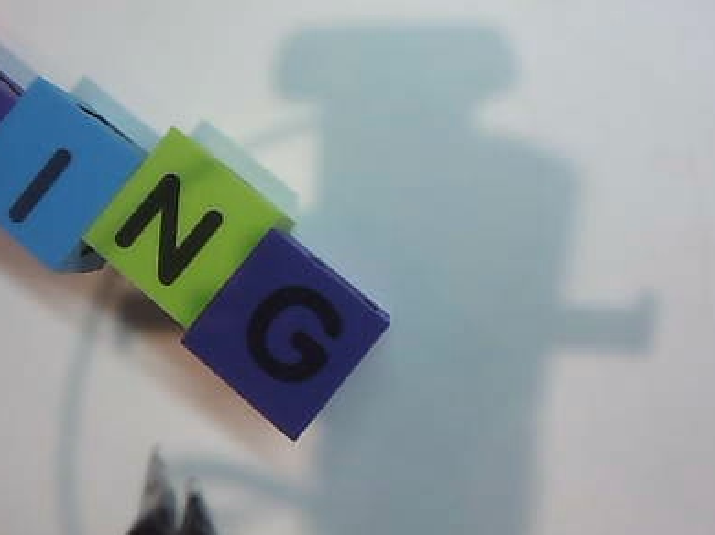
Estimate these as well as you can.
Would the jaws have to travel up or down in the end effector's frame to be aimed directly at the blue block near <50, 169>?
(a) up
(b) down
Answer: b
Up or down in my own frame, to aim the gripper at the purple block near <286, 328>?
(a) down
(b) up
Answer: a
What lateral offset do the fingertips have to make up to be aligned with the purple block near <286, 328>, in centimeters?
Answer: 1.6 cm to the right
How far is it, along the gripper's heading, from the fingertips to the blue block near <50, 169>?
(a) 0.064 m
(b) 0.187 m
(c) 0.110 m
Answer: b
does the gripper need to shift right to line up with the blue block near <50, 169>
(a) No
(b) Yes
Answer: a
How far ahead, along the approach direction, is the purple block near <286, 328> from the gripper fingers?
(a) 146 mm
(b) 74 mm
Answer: a
